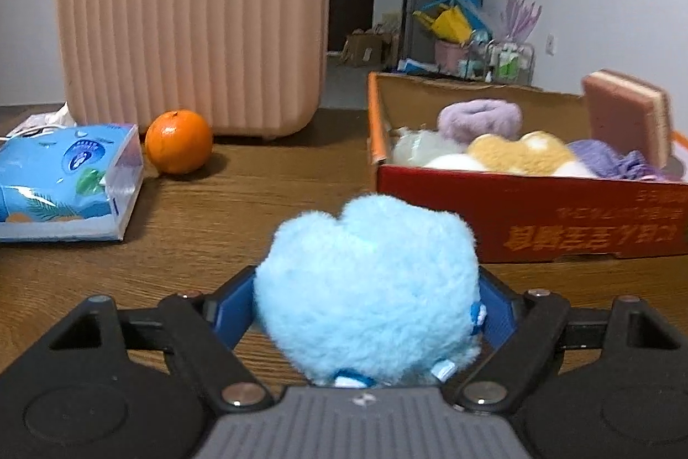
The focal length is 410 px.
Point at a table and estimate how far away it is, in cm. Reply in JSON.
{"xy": [258, 201], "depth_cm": 32.4}
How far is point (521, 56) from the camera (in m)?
1.85
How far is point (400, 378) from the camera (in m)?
0.11
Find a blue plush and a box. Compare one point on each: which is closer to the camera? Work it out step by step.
Blue plush: at (368, 289), depth ≈ 10.8 cm
Box: at (551, 212), depth ≈ 24.5 cm
Compare the depths: 10.8 < 24.5
Answer: blue plush
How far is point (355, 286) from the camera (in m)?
0.11
